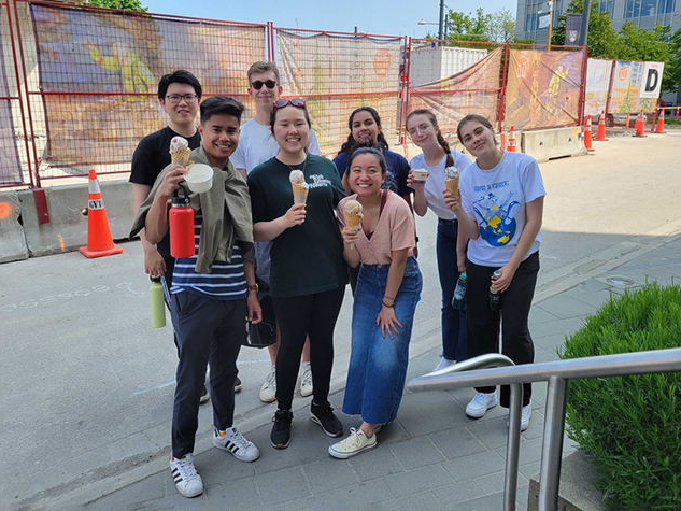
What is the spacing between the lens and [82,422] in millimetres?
3627

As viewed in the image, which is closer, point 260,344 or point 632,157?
point 260,344

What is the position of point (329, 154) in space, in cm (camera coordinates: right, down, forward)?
(-20, -191, 1056)

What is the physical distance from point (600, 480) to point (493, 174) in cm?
182

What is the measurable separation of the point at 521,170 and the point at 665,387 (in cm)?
165

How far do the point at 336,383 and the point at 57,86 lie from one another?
5873 millimetres

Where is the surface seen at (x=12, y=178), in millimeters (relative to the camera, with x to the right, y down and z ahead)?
(-4156, -981, 7122)

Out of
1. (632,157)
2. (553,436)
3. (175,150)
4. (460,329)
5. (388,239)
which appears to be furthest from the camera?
(632,157)

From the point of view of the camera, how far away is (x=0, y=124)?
6966 millimetres

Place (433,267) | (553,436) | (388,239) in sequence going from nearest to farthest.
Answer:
(553,436) < (388,239) < (433,267)

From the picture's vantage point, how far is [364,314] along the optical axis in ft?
11.0

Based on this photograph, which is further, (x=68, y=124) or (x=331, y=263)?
(x=68, y=124)

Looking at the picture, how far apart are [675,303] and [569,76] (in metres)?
15.2

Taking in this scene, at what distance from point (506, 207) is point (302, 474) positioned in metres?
1.90

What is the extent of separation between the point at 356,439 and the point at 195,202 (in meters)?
1.64

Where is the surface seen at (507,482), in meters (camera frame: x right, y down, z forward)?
(0.57, 0.78, 1.92)

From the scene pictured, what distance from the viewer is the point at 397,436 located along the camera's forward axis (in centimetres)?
342

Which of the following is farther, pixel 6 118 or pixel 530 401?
pixel 6 118

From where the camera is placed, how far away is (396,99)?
1176 cm

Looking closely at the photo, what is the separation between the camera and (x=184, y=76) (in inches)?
130

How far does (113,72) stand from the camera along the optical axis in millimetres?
7901

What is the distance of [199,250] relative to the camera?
9.02 feet

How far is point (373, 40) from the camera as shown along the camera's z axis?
36.4 feet
